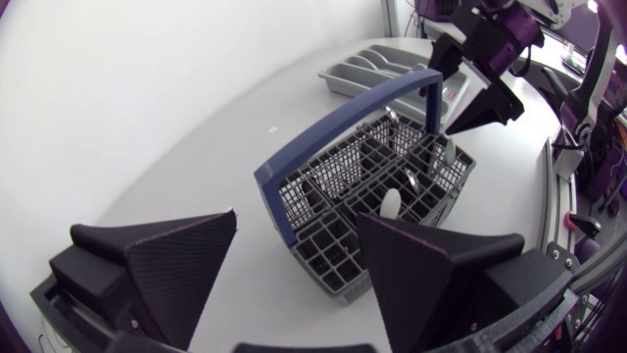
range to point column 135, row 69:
45.3cm
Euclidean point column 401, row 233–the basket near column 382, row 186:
16.6cm
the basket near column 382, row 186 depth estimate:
21.9cm
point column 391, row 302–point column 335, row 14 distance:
111.4cm
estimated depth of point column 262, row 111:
62.5cm
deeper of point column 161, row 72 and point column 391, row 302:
point column 161, row 72
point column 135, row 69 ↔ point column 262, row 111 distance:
40.8cm
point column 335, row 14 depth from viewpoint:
88.5cm
